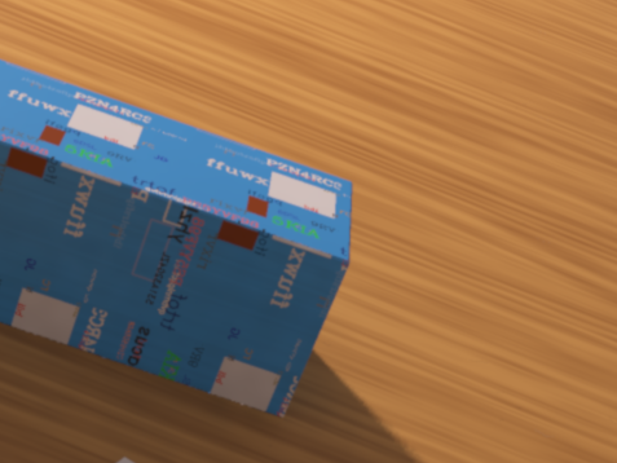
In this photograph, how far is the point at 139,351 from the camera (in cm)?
51.1

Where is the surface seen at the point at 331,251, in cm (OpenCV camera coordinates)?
(0.8, 0.7, 49.3)

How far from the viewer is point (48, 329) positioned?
50.8 cm

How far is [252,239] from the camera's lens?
1.605 feet

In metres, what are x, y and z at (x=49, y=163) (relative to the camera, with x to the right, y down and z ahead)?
(-0.086, -0.023, 0.480)

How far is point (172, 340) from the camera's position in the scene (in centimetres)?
50.8

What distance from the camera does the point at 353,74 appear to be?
857mm

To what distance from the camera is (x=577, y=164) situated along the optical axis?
856mm

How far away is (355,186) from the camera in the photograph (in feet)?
2.358

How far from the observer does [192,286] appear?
1.634 ft

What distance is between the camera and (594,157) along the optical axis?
2.881 feet

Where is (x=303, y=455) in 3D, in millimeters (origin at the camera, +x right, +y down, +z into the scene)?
(-2, 78, 506)
